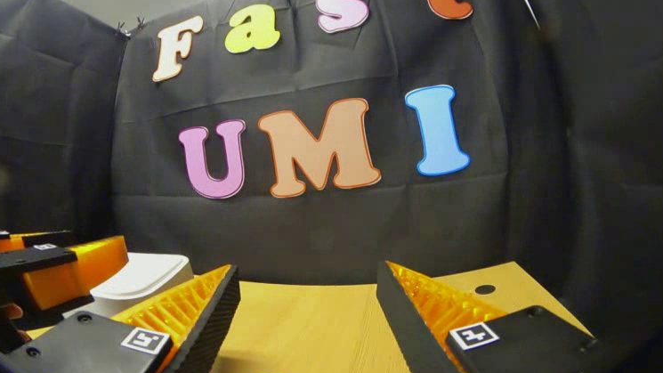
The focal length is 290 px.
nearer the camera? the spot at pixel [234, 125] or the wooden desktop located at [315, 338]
the wooden desktop located at [315, 338]

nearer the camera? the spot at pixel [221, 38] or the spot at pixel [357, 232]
the spot at pixel [357, 232]

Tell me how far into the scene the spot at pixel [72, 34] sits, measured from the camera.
733 mm

